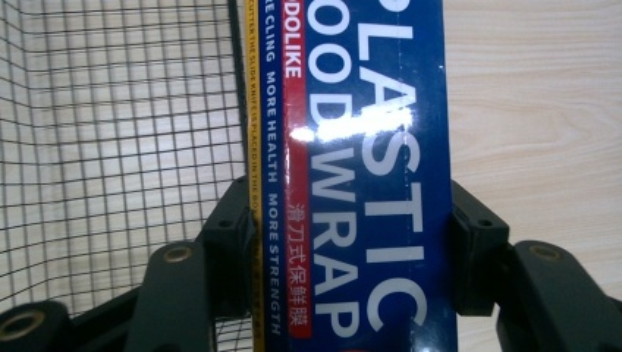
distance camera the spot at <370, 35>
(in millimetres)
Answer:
Roughly 78 millimetres.
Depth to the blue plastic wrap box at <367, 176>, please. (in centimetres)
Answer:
Roughly 7.5 centimetres.
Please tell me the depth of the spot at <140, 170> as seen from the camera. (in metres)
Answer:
Roughly 0.226 metres.
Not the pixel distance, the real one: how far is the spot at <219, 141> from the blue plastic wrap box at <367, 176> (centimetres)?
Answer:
Roughly 17.9 centimetres.
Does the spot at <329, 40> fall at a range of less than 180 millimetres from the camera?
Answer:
Yep.
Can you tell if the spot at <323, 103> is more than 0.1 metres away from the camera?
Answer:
Nope.
